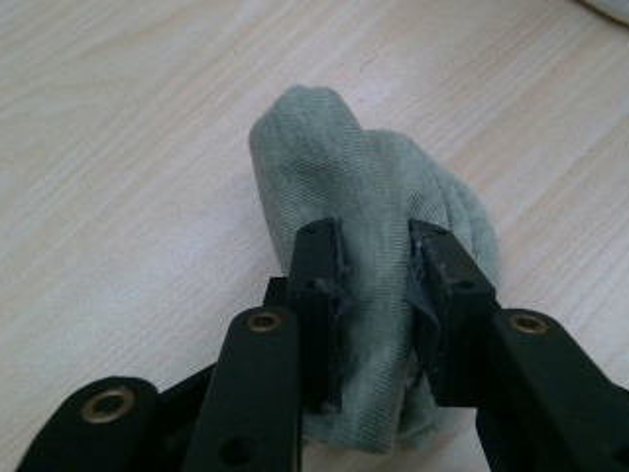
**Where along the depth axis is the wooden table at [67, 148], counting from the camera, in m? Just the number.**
0.152

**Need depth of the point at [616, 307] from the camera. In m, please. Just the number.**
0.115

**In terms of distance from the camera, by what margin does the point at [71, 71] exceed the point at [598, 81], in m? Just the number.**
0.025

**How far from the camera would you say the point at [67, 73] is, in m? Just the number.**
0.162

